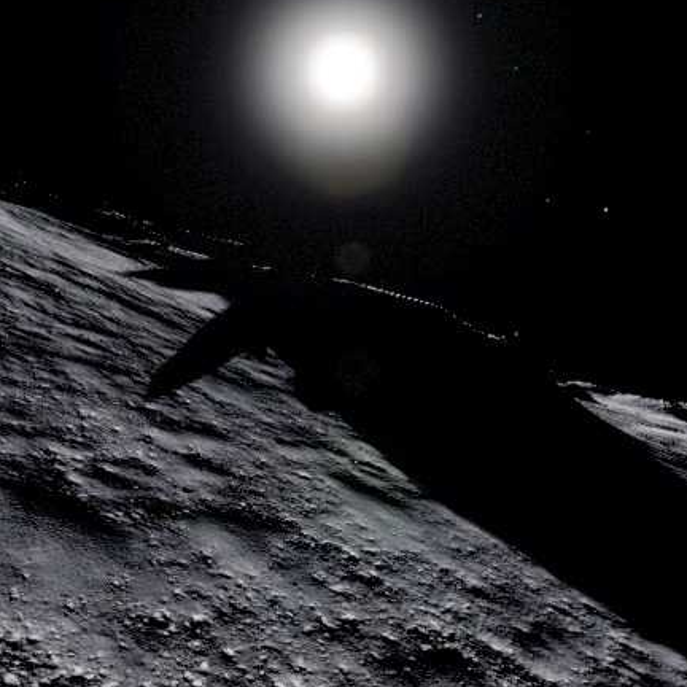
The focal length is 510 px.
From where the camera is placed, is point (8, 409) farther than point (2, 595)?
Yes

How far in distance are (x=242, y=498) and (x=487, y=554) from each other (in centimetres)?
341

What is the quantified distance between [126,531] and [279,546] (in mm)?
1439

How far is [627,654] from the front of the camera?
576 cm

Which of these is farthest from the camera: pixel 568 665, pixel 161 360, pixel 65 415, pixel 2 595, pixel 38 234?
pixel 38 234

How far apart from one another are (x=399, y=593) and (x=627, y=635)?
3158 mm

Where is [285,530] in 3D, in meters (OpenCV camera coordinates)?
(-0.60, 1.93, 5.47)

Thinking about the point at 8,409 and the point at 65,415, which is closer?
the point at 8,409

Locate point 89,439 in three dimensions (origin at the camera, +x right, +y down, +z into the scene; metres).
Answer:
(-2.76, 1.03, 5.70)

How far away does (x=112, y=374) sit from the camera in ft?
26.1

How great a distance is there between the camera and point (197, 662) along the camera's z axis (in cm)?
345

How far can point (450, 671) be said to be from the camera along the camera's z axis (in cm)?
433

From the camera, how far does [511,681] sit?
452 centimetres

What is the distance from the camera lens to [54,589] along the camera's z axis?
3.57 m

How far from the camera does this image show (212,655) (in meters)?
3.54

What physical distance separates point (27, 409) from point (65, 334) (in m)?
3.49

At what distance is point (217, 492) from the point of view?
18.6 ft

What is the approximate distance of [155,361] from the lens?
9415 mm

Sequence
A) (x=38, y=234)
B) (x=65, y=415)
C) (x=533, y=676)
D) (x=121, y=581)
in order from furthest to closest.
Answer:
(x=38, y=234)
(x=65, y=415)
(x=533, y=676)
(x=121, y=581)

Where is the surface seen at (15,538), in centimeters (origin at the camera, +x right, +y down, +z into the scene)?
(-239, 140, 387)

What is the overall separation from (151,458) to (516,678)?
416cm

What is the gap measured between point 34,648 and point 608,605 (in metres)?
6.65

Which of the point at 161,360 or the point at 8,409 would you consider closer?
the point at 8,409
